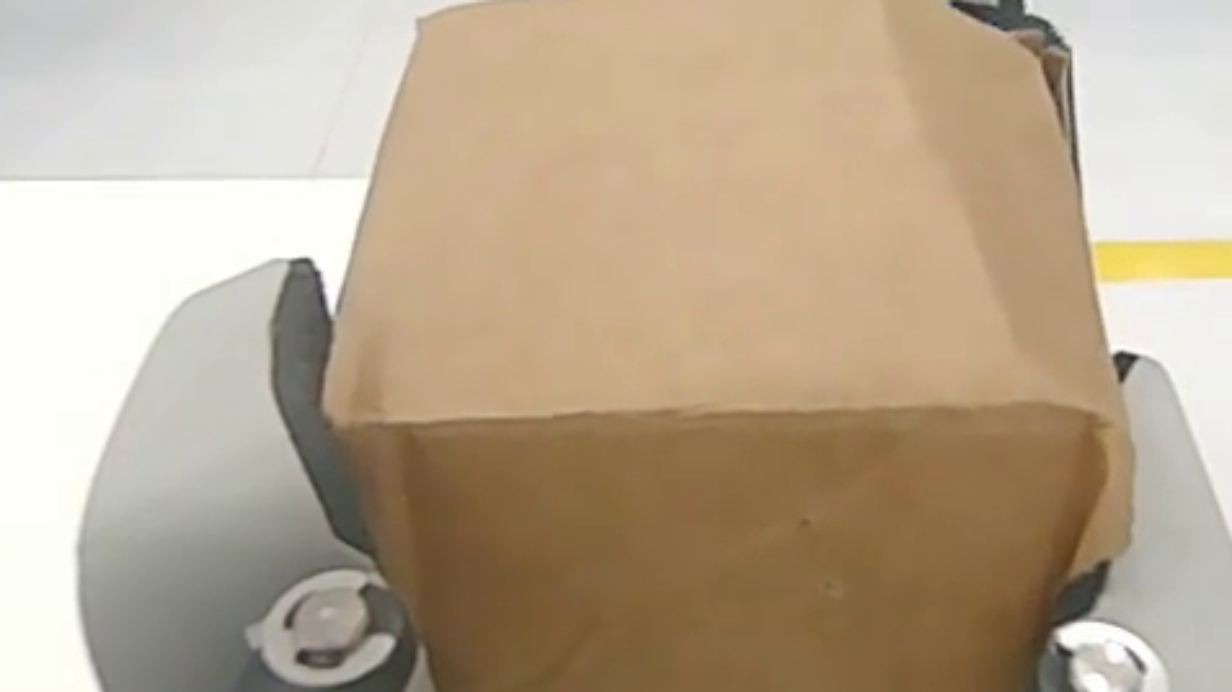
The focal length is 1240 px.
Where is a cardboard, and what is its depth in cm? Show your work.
Location: (727, 401)
Edges: (342, 441), (1127, 441)
Span in the image = 1127 - 342 = 785 px
Actual span ≈ 6.2 cm
Distance = focal length * actual span / span in the image = 1240 * 6.2 / 785 = 9.8 cm
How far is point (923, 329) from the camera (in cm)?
10.0
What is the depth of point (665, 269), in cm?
10.7
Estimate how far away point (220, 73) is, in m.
2.134
